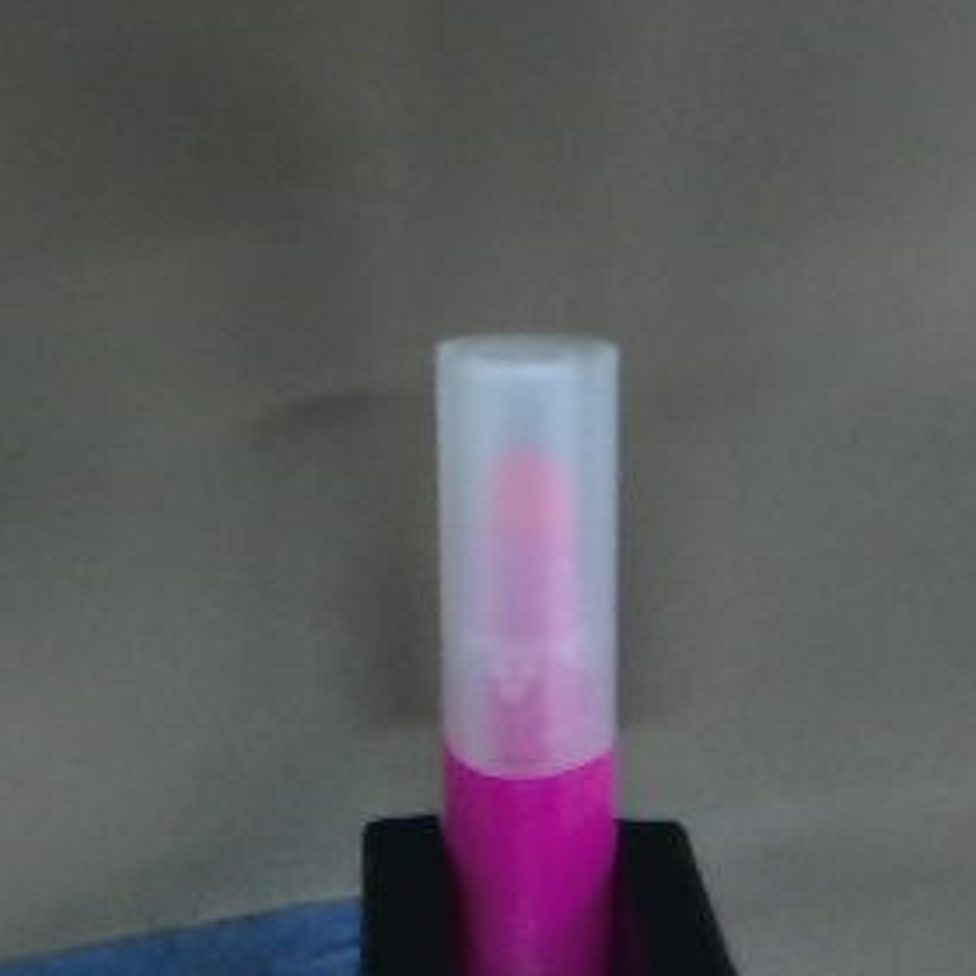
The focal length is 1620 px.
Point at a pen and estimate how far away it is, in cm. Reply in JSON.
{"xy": [522, 404], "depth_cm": 14.1}
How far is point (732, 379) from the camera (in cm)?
15.6
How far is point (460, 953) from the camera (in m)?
0.14
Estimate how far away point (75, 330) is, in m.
0.15
